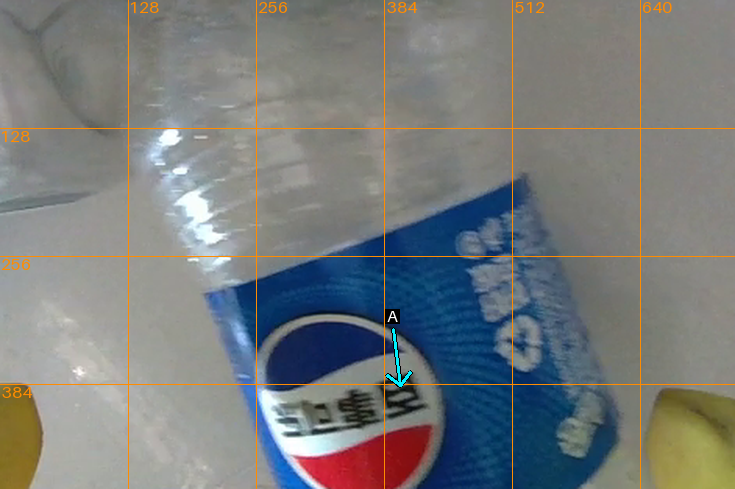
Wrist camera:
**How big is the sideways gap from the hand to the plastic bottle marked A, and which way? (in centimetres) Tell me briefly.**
Roughly 0.7cm to the right.

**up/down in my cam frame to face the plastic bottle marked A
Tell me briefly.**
Shift up.

